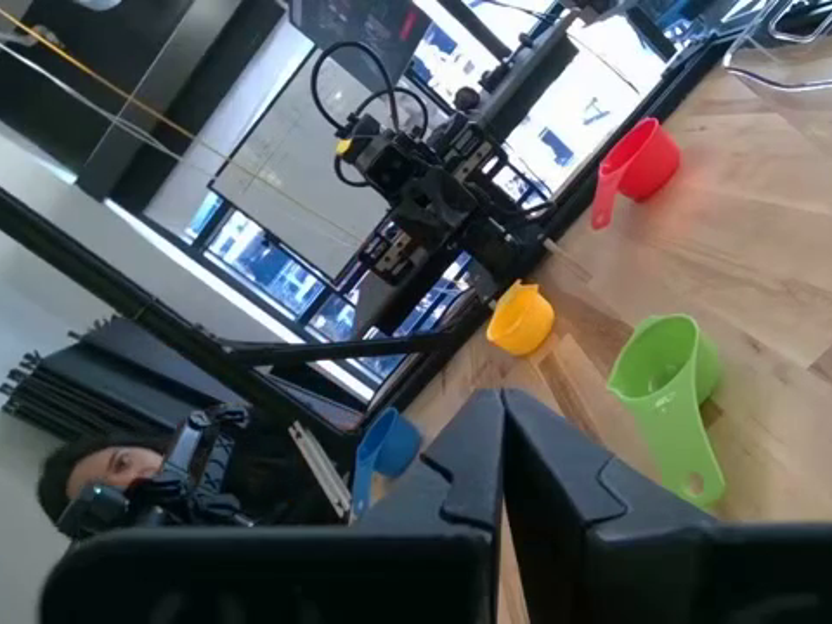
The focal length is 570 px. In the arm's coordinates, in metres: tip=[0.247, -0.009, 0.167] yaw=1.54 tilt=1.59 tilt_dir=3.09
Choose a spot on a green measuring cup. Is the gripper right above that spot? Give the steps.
Green measuring cup: pixel (680, 382)
Spot straight below the gripper: below the image
Offset right in the image ~ 0.014 m
Offset up in the image ~ 0.194 m
Image right, in the arm's axes = (cos(yaw), sin(yaw)) = (cos(1.54), sin(1.54)) = (0.031, 1.000)
Image up, in the arm's axes = (-sin(yaw), cos(yaw)) = (-1.000, 0.031)
Move = offset right * image right + offset up * image up = 0.014 * (0.031, 1.000) + 0.194 * (-1.000, 0.031) = (-0.194, 0.020) m
New position = tip + move = (0.247, -0.009) + (-0.194, 0.020) = (0.053, 0.011) m
Distance to move = sqrt((-0.194)**2 + 0.020**2) = 0.195 m
Lined up (within 0.02 m)? 0.195 >= 0.02, so no
